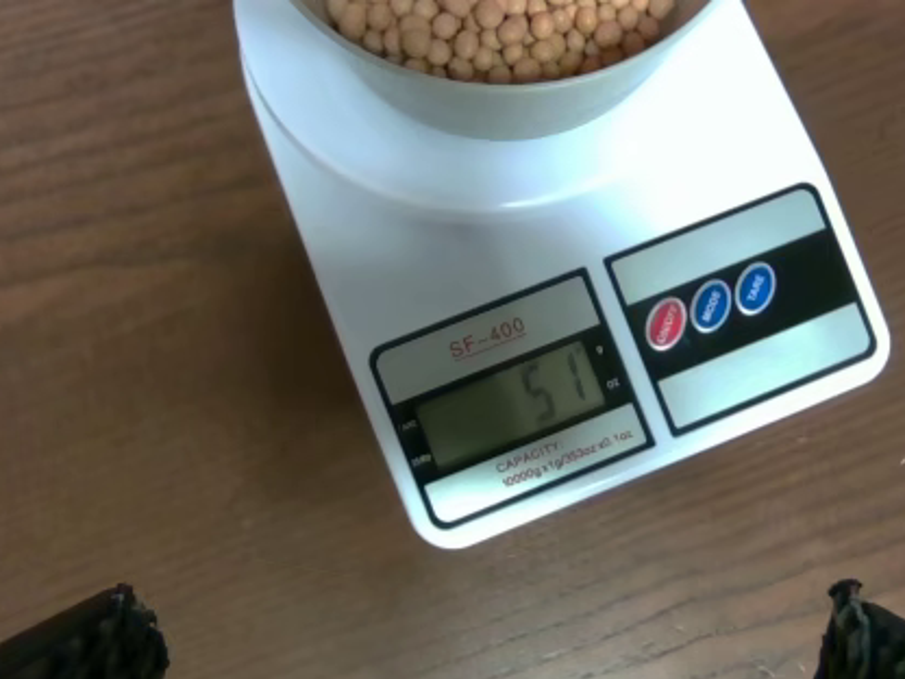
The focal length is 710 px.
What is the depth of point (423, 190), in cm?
19.9
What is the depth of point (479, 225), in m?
0.205
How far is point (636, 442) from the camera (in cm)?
20.6
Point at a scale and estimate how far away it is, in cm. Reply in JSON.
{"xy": [512, 218], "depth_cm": 20.5}
